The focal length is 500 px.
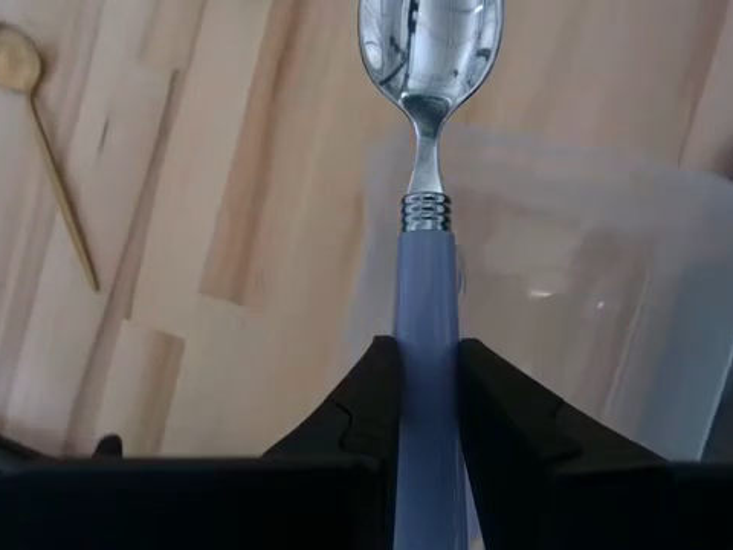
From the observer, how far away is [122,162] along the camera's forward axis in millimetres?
300

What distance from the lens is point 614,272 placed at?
237 mm

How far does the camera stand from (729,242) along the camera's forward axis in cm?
22.6

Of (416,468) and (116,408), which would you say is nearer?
(416,468)

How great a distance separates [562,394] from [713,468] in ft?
0.737

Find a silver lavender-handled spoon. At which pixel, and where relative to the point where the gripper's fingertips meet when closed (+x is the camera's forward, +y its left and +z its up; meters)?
(431, 92), offset (-0.001, 0.001, 0.060)

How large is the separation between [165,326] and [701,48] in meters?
0.317

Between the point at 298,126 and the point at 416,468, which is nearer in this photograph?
the point at 416,468

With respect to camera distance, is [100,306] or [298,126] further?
[100,306]

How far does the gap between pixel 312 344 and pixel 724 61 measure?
249mm

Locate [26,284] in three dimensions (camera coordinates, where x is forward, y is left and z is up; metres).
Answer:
(0.314, 0.211, -0.006)

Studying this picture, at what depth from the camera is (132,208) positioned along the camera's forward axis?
0.298 metres

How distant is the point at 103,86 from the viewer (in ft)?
1.000

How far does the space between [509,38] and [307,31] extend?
0.360 feet

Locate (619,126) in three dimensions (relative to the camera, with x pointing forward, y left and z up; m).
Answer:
(0.238, -0.125, 0.074)

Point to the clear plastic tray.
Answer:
[614, 291]

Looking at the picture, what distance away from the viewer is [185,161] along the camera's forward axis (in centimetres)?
29.1

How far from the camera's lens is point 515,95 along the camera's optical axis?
9.84 inches

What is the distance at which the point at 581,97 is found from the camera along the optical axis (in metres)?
0.242
